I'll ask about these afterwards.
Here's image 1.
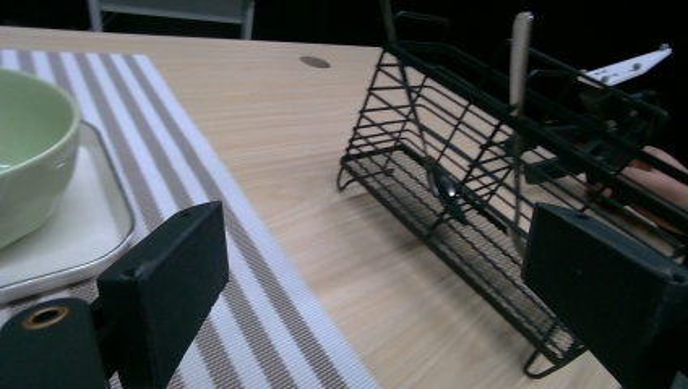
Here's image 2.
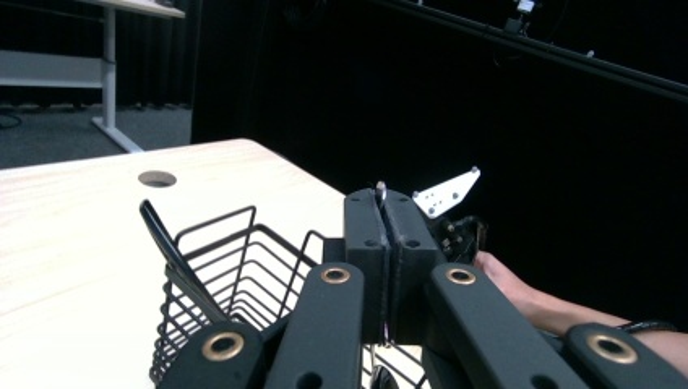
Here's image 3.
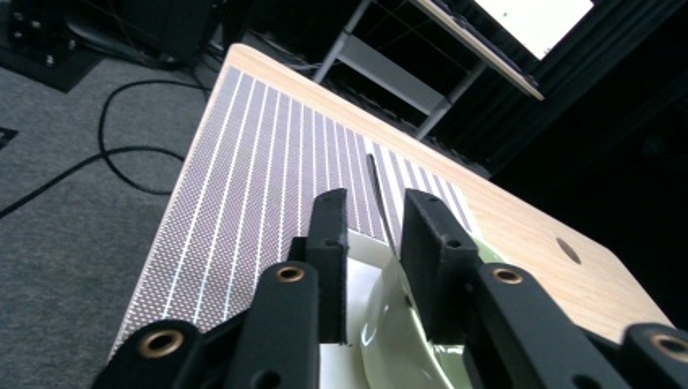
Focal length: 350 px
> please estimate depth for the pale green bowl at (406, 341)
13.5 cm
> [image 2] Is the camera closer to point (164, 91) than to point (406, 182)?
no
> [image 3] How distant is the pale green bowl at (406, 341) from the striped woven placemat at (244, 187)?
14.5 cm
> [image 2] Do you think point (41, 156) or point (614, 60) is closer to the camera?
point (614, 60)
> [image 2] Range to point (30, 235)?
35.2 cm
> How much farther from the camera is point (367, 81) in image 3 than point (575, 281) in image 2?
124.5 cm
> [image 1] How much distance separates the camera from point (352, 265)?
24.9 cm
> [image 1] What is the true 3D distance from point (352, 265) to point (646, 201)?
16.5 cm
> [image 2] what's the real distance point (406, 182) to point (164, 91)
190.5 cm
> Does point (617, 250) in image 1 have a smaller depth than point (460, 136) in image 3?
yes
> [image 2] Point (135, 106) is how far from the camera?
233.2 cm
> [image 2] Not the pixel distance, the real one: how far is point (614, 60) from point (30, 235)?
137.7 cm
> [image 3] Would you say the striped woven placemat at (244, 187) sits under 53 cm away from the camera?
yes
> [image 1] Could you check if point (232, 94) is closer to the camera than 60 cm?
yes
